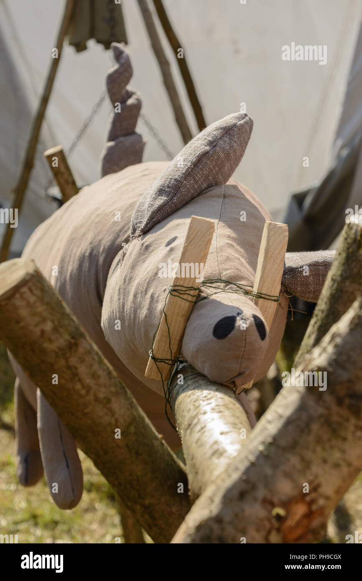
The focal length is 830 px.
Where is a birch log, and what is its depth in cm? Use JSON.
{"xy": [207, 426], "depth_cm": 77.5}
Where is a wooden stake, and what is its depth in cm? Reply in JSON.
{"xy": [270, 271], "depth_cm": 91.2}
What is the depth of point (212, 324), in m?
0.850
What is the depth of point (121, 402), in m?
0.895
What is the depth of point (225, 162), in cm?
108.0
